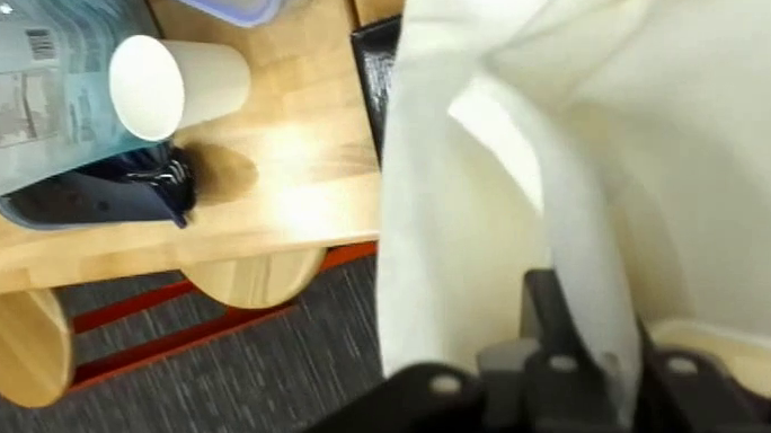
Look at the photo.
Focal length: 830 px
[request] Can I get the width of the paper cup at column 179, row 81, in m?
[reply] 0.074m
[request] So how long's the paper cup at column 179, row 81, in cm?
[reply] 10.8cm
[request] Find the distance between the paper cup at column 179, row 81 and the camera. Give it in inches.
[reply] 25.2in
